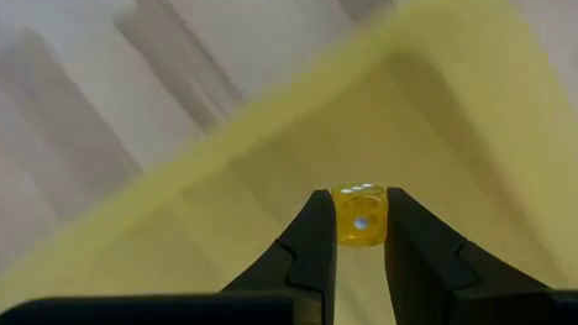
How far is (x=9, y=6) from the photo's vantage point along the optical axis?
0.18 metres

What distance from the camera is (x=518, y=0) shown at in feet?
0.50

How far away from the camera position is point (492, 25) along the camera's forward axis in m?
0.15

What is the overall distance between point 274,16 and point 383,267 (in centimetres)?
11.7

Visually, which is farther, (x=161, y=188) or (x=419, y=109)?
(x=161, y=188)

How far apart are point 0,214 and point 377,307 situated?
17.6 centimetres

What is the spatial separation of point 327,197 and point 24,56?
0.16 m

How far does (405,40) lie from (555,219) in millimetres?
100

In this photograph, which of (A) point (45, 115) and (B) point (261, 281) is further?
(A) point (45, 115)

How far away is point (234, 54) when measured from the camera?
17.1cm

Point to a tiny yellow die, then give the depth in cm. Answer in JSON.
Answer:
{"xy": [358, 215], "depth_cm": 9.9}

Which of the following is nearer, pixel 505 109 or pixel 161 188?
pixel 505 109

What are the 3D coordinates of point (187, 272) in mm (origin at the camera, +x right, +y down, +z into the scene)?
(-45, 49, 189)

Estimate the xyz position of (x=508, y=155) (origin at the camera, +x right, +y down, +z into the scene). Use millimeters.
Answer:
(93, -3, 162)

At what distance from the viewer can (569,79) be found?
0.504 ft

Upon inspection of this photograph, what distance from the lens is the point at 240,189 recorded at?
0.18 meters

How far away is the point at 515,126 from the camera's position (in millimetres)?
159

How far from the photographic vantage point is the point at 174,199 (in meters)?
0.18
